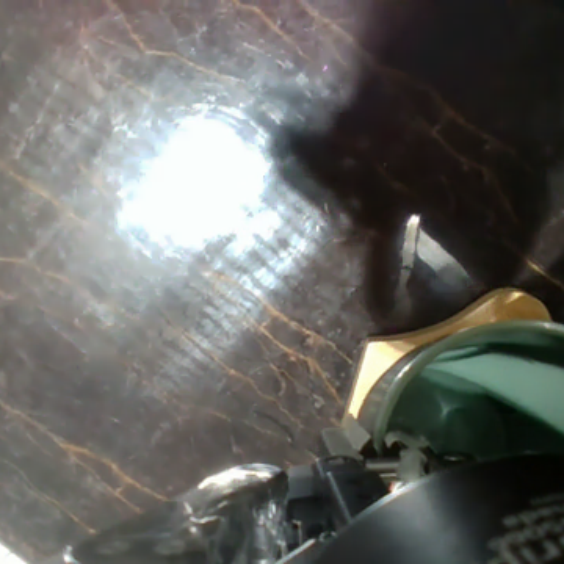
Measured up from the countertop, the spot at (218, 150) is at 0 cm.
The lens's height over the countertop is 40 cm.
